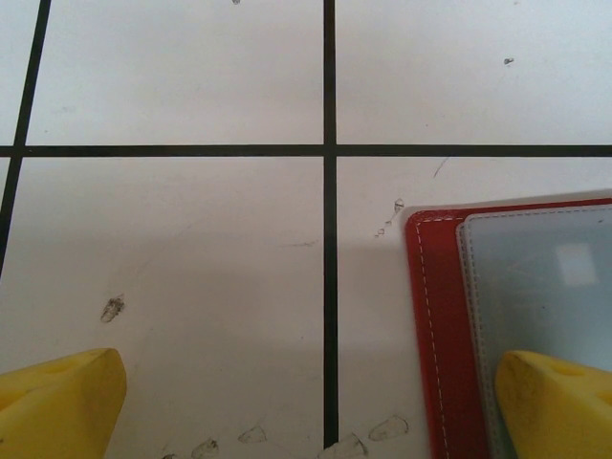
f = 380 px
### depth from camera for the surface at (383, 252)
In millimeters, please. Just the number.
110

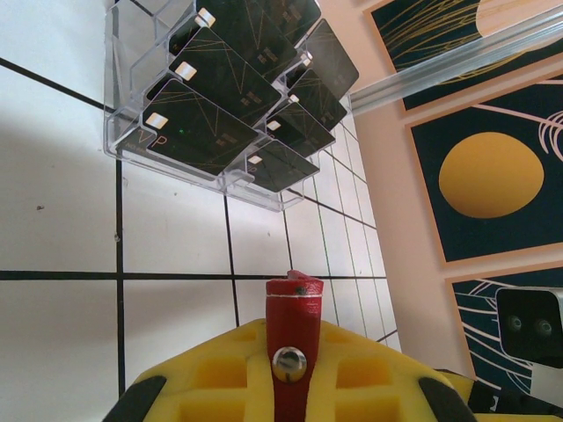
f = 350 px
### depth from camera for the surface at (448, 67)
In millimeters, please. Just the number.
745

